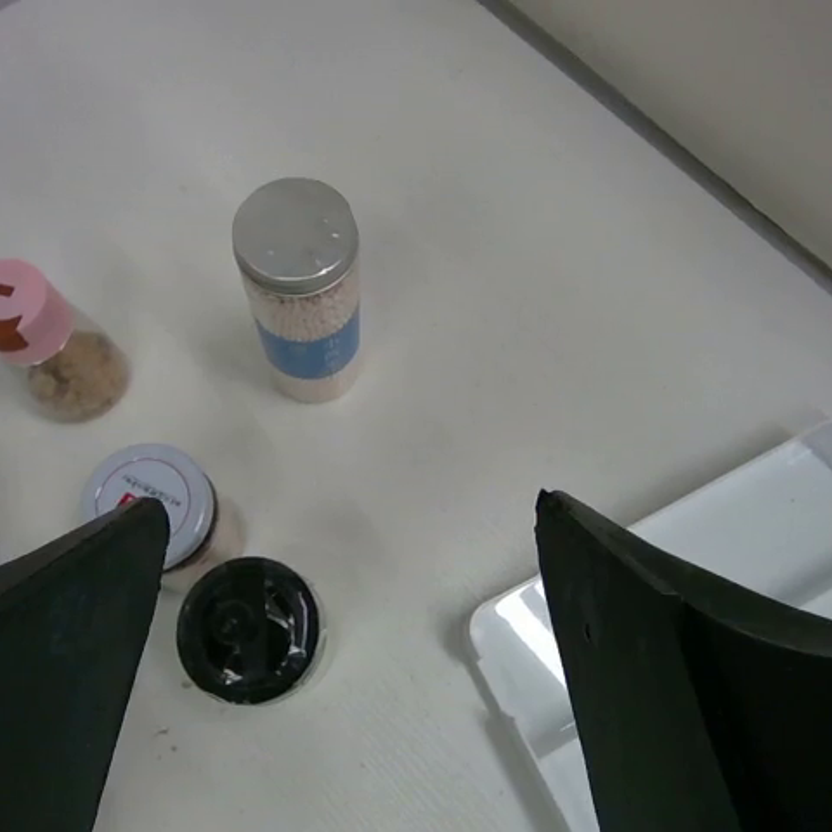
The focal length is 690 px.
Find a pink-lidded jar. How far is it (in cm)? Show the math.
Location: (71, 368)
Edges: (14, 365), (75, 309)
Size in pixels = √((75 - 14)² + (365 - 309)²) = 83 px
Physical size ≈ 4.4 cm
Distance from the camera = focal length · physical size / size in pixels = 690 · 4.4 / 83 = 36.6 cm
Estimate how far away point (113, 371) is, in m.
0.43
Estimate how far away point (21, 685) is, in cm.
8.9
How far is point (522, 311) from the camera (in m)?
0.46
